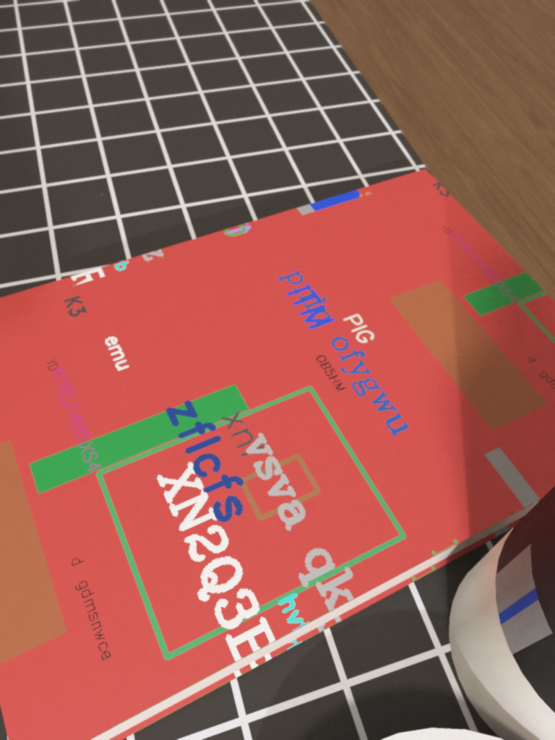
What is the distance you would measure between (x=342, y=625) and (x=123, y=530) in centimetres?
6.9

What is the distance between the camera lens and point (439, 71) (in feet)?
5.223

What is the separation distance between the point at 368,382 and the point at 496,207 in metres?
1.228

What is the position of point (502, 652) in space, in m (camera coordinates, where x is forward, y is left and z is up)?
(0.143, -0.052, -0.066)

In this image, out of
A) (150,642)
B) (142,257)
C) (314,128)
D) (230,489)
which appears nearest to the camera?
(150,642)

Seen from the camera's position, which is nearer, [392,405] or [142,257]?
[392,405]

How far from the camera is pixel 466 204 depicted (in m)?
1.294

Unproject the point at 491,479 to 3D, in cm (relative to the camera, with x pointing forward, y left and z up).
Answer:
(18.0, -6.2, -3.2)

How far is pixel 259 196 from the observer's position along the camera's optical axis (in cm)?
28.4

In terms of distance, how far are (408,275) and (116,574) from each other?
0.465 ft

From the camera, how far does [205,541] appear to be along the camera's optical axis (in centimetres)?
16.5

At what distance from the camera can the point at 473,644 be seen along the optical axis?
15.8 cm

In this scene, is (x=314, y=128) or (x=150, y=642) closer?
(x=150, y=642)

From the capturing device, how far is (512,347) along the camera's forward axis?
208 mm

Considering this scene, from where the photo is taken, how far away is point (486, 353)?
20.7cm

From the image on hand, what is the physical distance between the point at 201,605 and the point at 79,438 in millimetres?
61

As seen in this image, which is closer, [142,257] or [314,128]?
[142,257]

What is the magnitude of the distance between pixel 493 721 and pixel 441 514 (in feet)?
0.177

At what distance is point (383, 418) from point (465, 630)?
0.063 meters

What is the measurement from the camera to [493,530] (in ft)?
0.633

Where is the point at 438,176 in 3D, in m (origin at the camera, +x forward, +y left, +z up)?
(1.343, -0.352, 0.423)

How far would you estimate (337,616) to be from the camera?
0.583 feet

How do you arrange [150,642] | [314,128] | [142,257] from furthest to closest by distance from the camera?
[314,128], [142,257], [150,642]
